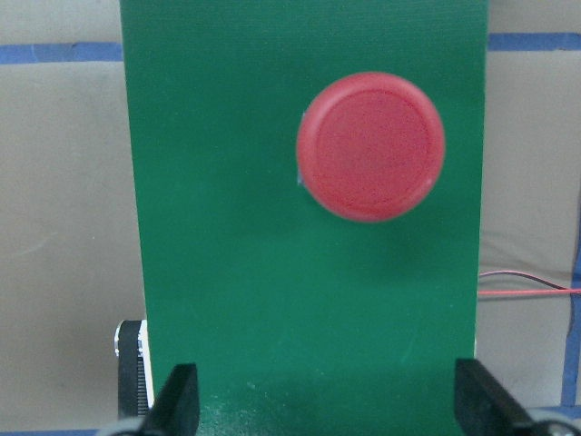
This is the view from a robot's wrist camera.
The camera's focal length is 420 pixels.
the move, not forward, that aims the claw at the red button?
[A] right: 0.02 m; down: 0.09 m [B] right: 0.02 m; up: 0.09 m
[B]
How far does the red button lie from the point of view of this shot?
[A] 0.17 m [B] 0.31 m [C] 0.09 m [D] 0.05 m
[A]
